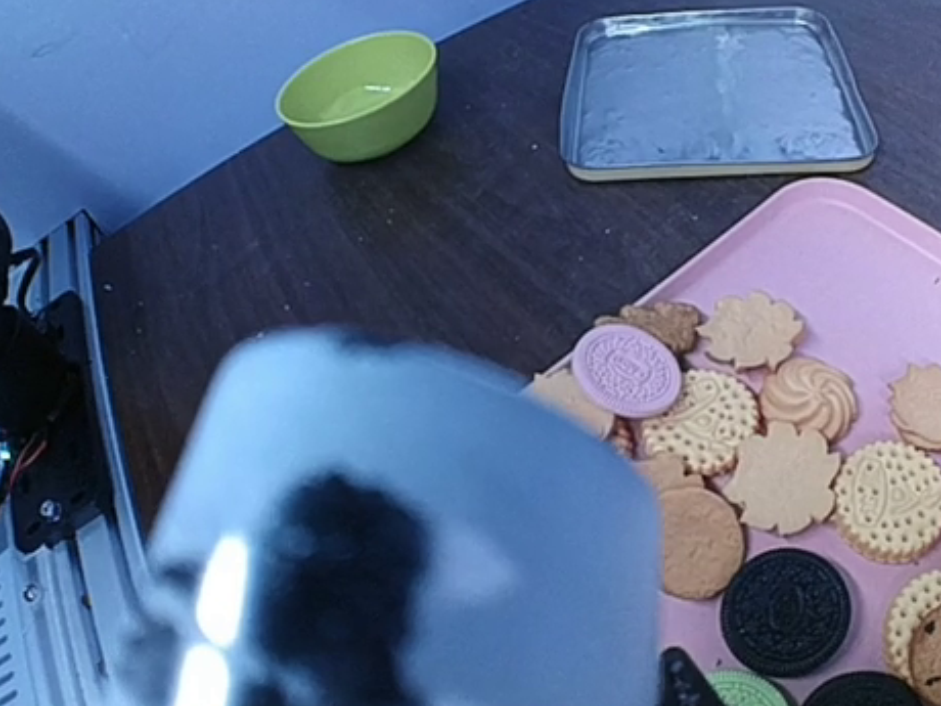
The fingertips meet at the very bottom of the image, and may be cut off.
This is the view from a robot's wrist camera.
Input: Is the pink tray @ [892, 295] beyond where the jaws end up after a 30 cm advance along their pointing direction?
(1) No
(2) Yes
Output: (1)
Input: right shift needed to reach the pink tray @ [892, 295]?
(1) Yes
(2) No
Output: (1)
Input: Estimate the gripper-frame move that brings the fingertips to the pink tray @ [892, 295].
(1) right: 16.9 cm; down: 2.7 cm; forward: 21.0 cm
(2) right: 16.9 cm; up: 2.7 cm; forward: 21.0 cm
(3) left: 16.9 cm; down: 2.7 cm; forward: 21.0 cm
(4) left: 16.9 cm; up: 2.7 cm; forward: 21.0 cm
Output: (1)
